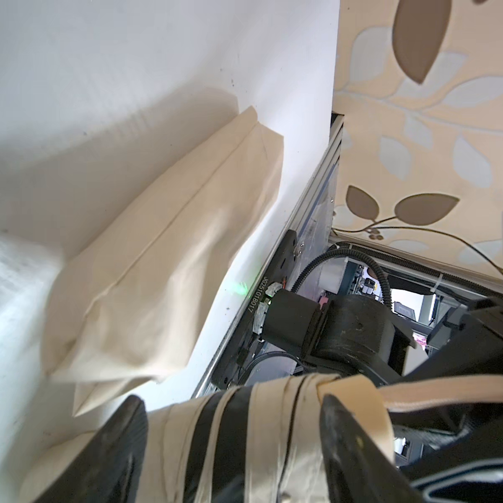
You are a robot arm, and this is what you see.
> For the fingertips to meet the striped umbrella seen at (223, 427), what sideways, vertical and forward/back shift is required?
0.4 cm left, 2.8 cm down and 1.2 cm forward to reach the striped umbrella seen at (223, 427).
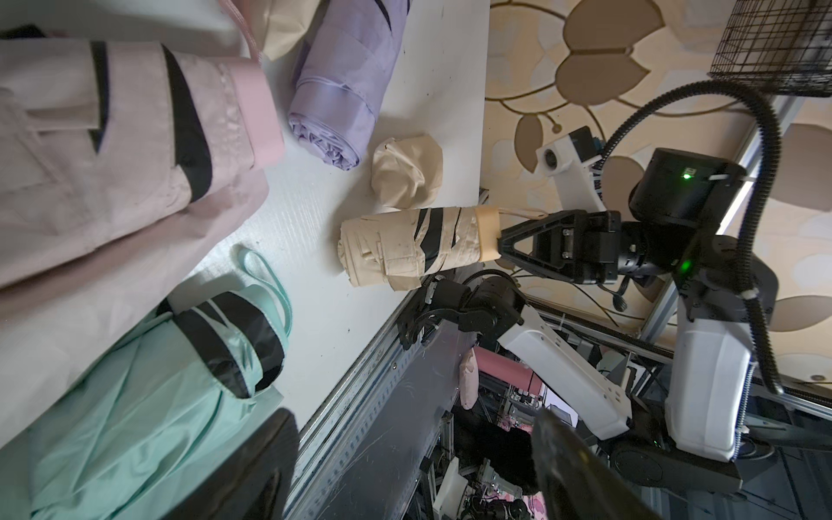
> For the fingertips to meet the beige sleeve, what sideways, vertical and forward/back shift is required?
0.8 cm left, 2.6 cm up and 23.3 cm forward to reach the beige sleeve.
